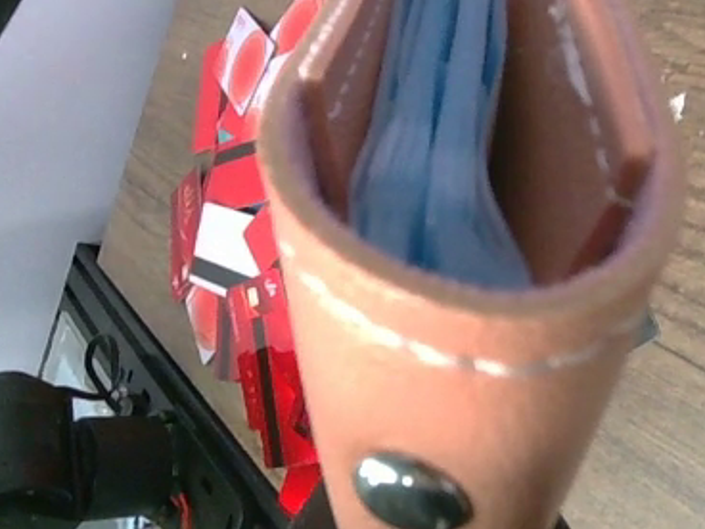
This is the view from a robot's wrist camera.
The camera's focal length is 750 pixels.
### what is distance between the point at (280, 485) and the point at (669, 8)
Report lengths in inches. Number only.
12.6

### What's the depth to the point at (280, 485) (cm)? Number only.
43.6

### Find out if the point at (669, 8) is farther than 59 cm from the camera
No.

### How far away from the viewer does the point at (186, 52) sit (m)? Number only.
0.614

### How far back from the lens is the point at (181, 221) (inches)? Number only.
22.3

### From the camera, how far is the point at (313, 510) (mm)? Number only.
74

